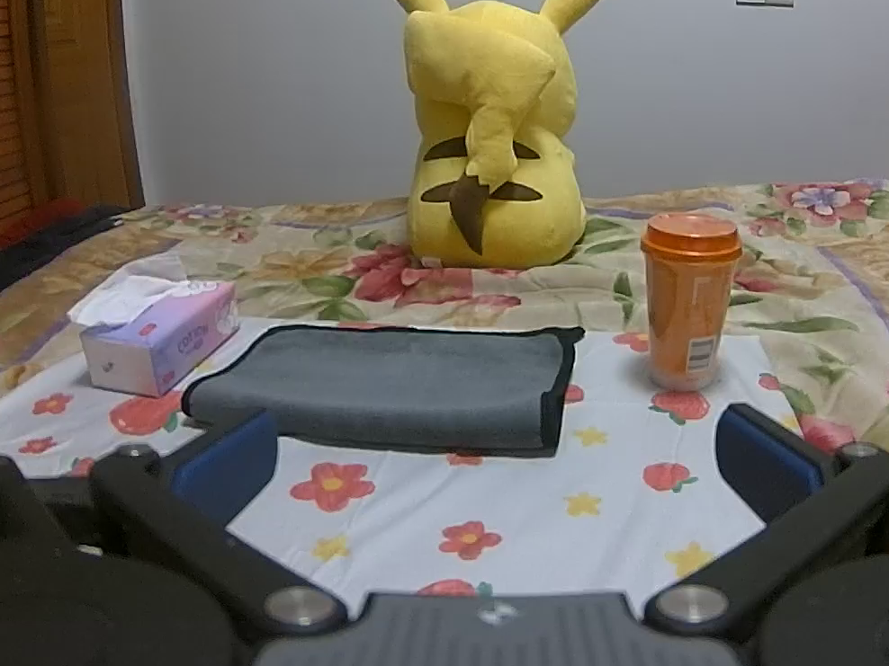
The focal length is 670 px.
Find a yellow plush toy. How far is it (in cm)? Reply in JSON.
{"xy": [489, 68], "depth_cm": 78.2}
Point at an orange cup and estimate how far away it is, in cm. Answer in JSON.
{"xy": [694, 251], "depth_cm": 48.5}
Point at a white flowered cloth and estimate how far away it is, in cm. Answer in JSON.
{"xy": [629, 506], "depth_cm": 39.1}
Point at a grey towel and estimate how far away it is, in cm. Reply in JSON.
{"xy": [399, 388], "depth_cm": 51.4}
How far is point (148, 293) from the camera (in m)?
0.580
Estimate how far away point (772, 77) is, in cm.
170.4
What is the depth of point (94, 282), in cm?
79.7
